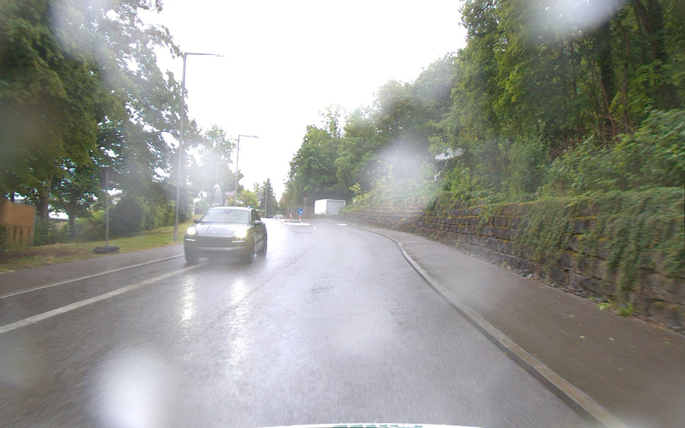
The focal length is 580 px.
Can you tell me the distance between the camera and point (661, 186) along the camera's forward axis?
9.71 meters

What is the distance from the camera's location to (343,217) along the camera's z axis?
240 feet

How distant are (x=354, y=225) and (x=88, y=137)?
49705 millimetres

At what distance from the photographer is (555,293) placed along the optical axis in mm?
11305

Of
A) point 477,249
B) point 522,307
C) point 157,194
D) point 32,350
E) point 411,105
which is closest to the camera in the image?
point 32,350

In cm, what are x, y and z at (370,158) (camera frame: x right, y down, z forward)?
(288, -658, 7587)

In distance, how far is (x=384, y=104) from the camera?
7778cm

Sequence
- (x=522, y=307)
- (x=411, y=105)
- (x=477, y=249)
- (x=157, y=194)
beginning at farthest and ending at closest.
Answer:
(x=411, y=105) → (x=157, y=194) → (x=477, y=249) → (x=522, y=307)

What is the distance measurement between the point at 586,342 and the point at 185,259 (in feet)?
47.9

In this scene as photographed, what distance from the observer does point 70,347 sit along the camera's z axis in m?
6.48

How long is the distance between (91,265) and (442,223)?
21.7 metres

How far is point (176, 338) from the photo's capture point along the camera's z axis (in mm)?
7082

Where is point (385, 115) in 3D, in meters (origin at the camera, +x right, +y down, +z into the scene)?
(5.04, -12.35, 78.32)

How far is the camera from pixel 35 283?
11.5 m

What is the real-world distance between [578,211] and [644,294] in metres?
3.42

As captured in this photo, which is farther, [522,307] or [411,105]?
[411,105]

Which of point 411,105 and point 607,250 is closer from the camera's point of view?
point 607,250

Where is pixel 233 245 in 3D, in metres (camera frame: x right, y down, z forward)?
(-3.42, 0.99, 17.14)

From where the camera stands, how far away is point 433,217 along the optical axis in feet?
119

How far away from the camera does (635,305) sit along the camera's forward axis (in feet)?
28.8

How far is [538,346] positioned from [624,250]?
3.67m

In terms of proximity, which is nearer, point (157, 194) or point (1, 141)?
point (1, 141)

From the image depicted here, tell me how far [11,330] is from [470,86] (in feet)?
90.0
